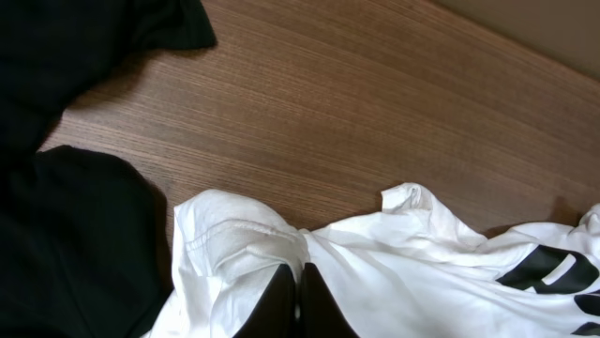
I'm trying to tell which is farther from the camera, the spot at 102,170 or the spot at 437,72. -> the spot at 437,72
What's the z-distance of the spot at 213,26 from the camera in millimeters? No need to be exact. Say it as you would aloud. -> two hundred ninety-one millimetres
How far does the camera sit from the spot at 171,114 in millimeters? No need to be exact. Say it as you would aloud. -> two hundred seventy-two millimetres
If I'm looking through this camera, how far away is the spot at 170,114 in millimeters? No need to be exact. Say it as you would aloud. -> two hundred seventy-two millimetres
I need the actual distance from the spot at 171,114 to the spot at 213,26, not the on-screen one. Report lengths in millimeters. No need to be exact. Say it as you would aloud. -> ninety-five millimetres
Camera-to-spot at 111,240 range in millimeters? No need to be exact. Say it as you would aloud. -> two hundred thirty-two millimetres
How far does the spot at 135,124 lie from the point of view of this shot in millimeters? No need to be exact. Say it as you would aloud. -> two hundred sixty-four millimetres
